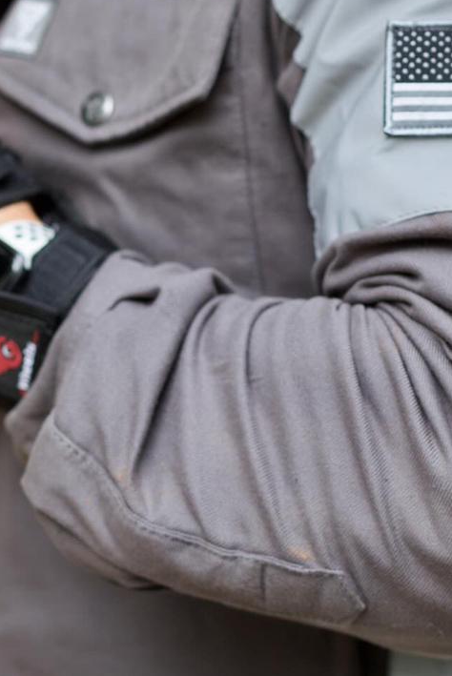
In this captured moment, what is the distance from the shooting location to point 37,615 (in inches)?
59.3

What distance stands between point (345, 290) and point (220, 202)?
16cm

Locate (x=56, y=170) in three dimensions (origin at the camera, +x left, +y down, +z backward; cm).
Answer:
(13, -13, -148)

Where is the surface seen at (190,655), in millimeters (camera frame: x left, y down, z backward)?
(28, 247, -1459)

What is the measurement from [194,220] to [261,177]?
0.20 ft

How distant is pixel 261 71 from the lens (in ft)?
4.45

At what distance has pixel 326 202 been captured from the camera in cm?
128

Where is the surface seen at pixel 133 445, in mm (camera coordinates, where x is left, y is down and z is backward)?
(62, 72, -1259)

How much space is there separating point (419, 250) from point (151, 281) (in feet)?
0.67

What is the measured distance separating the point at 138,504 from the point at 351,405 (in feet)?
0.53

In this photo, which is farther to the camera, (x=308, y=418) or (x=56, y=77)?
(x=56, y=77)

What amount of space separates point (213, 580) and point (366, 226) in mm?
256

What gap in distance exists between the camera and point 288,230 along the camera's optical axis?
4.55ft

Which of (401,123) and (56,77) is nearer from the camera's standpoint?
(401,123)

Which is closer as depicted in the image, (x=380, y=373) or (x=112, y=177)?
(x=380, y=373)

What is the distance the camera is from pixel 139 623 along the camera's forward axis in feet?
4.82

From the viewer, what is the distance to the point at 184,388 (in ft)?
4.15

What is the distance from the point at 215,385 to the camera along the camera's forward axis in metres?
1.26

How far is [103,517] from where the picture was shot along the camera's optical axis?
4.20ft

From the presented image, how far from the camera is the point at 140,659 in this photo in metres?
1.47

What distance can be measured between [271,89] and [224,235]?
0.12 metres
